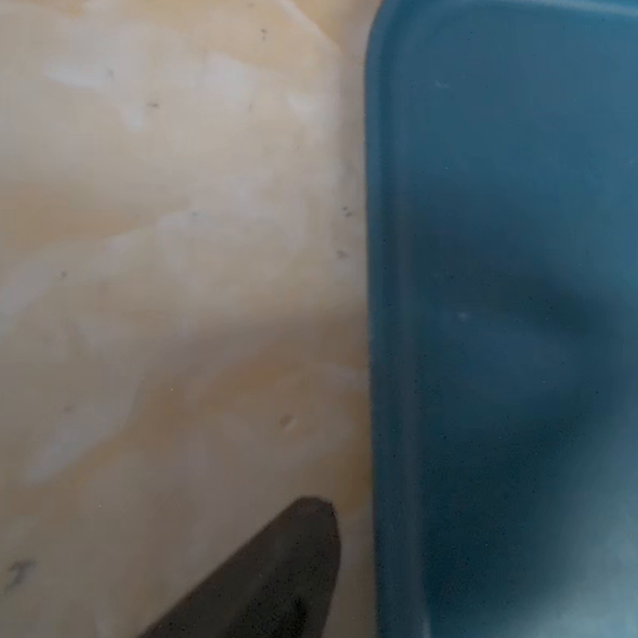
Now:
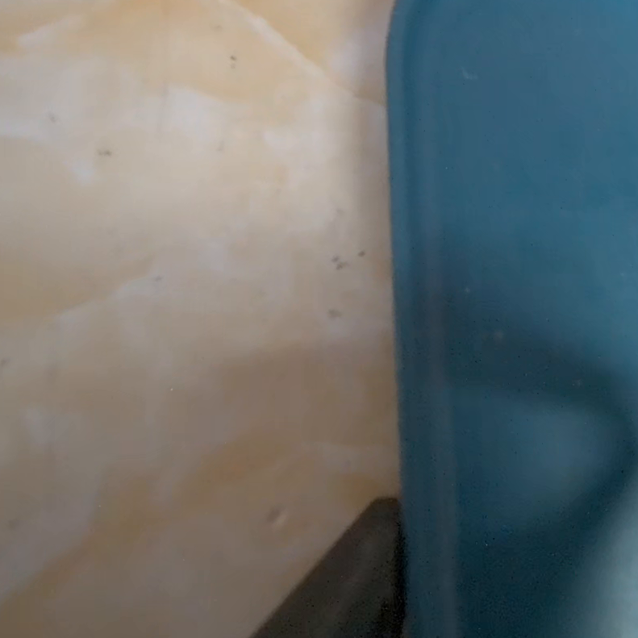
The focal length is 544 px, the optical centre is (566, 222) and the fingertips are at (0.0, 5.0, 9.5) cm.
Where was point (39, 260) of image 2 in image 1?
[95, 191]
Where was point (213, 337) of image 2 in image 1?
[239, 267]
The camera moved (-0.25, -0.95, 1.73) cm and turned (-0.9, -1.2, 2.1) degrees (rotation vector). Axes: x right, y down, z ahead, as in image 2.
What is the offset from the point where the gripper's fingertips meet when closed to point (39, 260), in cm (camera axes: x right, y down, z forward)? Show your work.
Match in image 1: (95, 191)
Lens distortion: small
Without the rotation = (95, 191) rotated by (0.9, 1.2, -2.1) degrees = (113, 200)
Disparity in x = 113 - 39 = 74 px
Pixels from centre = 113 - 566 = -453 px
Depth = (focal length * move right - pixels from centre * move ahead) / disparity = (544 * (-0.25) - (-453) * 1.73) / 74 = (-136 - (-783.69)) / 74 = 647.69 / 74 = 8.8 cm
Right of the camera = (x - centre x) * depth / focal length = (39 - 566) * 8.8 / 544 = -8.5 cm
Down from the camera = (y - centre y) * depth / focal length = (260 - 222) * 8.8 / 544 = 0.6 cm
From the fingertips = (right, down, depth) - fingertips = (-8.5, 0.6, 8.8) - (0.0, 5.0, 9.5) = (-8.5, -4.4, -0.7) cm
Would closing now pinch that exact spot? no
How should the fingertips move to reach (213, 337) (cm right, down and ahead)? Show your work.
Match in image 1: (239, 267)
Lens distortion: small
Without the rotation = (239, 267) rotated by (0.9, 1.2, -2.1) degrees = (256, 269)
Disparity in y = 269 - 337 = -68 px
Pixels from centre = 269 - 222 = 47 px
Depth = (focal length * move down - pixels from centre * move ahead) / disparity = (544 * (-0.95) - 47 * 1.73) / (-68) = (-516.8 - 81.31) / (-68) = -598.11 / (-68) = 8.8 cm
Right of the camera ≈ -5.7 cm
Down from the camera ≈ 1.7 cm
From the fingertips = (right, down, depth) - fingertips = (-5.7, 1.7, 8.8) - (0.0, 5.0, 9.5) = (-5.7, -3.3, -0.7) cm
Would closing now pinch that exact spot? no
